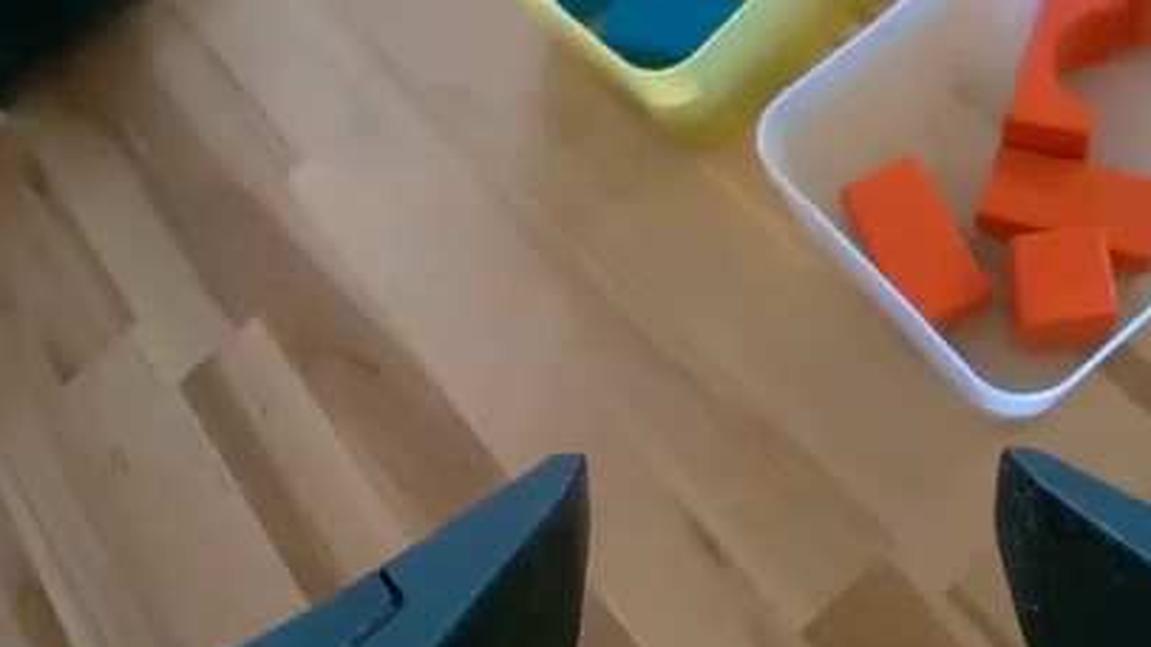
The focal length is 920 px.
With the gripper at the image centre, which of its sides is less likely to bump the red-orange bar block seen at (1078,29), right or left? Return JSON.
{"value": "left"}
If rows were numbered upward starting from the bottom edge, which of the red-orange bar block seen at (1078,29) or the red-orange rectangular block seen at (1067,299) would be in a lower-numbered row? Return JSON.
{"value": "the red-orange rectangular block"}
